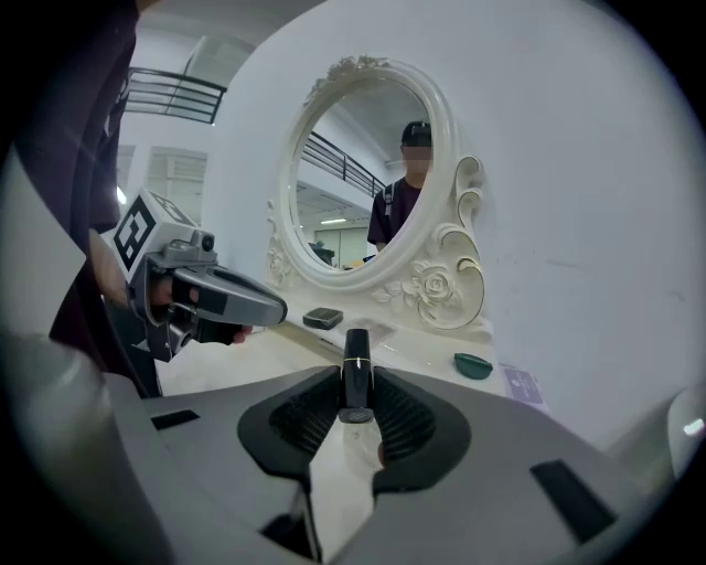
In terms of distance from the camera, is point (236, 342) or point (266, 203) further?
point (266, 203)

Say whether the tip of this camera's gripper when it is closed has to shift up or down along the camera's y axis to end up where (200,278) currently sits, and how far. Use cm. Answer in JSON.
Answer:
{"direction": "up", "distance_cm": 5.8}

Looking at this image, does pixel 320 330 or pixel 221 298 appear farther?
pixel 320 330

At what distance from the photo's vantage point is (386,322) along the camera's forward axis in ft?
1.114

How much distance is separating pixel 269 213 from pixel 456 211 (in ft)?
1.907

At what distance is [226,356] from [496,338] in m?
0.582

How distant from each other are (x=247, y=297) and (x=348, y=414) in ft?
0.388

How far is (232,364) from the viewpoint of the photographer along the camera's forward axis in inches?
11.67

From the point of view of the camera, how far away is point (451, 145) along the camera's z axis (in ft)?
0.717

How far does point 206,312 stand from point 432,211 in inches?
13.23

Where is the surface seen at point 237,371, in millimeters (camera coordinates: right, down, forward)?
(-247, 179, 282)

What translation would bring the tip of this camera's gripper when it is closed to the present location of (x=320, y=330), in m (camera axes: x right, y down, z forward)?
(-0.062, 0.034, 0.203)

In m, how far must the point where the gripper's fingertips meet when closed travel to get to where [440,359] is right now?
0.189

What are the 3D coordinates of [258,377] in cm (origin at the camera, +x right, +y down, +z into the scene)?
(-19.2, 18.3, 27.7)

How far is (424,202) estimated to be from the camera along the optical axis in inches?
10.68

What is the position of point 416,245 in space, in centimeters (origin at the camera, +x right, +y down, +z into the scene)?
(10.9, -7.2, 28.9)

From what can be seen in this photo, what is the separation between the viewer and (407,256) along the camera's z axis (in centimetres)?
30.3

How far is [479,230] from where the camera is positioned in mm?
255

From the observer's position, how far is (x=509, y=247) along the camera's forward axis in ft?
0.764

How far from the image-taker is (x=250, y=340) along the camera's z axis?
1.324ft

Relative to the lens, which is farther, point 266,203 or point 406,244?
point 266,203

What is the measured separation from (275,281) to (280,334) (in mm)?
211

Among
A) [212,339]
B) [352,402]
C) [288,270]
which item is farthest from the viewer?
[288,270]

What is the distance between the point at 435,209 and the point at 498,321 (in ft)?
0.795

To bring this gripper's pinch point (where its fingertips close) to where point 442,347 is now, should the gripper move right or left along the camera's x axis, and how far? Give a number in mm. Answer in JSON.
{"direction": "right", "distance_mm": 155}

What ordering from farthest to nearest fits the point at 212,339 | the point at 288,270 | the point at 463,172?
the point at 288,270, the point at 463,172, the point at 212,339

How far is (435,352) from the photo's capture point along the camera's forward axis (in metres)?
0.244
